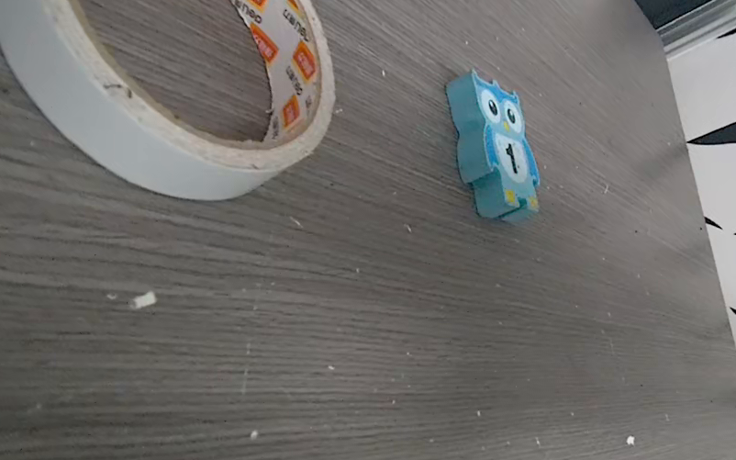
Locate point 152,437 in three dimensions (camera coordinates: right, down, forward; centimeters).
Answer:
(-5.3, 5.1, 16.9)

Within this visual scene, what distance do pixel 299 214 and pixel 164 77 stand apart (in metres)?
0.057

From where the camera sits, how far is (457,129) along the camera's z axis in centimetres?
32.3

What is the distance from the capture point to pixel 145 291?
181mm

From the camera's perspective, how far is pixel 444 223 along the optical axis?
0.294m

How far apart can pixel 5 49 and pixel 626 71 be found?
0.582m

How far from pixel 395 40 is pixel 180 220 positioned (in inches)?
6.20

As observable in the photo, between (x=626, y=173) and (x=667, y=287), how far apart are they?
10.8cm

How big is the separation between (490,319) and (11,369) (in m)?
0.200

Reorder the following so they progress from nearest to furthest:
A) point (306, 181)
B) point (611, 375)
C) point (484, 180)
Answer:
1. point (306, 181)
2. point (484, 180)
3. point (611, 375)

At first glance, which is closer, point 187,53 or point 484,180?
point 187,53

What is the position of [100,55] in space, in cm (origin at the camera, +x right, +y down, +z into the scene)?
(-6.1, -3.8, 16.6)

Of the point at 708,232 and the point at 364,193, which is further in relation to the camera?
the point at 708,232

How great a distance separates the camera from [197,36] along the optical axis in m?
0.222

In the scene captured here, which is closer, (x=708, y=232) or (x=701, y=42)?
(x=708, y=232)

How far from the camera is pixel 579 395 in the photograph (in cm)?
34.0

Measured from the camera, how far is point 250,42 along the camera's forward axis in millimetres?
239

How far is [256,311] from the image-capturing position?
0.669ft

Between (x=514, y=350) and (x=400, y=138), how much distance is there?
0.373ft

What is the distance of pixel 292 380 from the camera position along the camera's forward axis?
0.673 ft

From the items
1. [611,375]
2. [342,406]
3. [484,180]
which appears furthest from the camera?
[611,375]

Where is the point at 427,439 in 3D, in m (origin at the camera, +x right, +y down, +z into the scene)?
(0.025, 0.078, 0.240)

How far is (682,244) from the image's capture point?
0.600 m
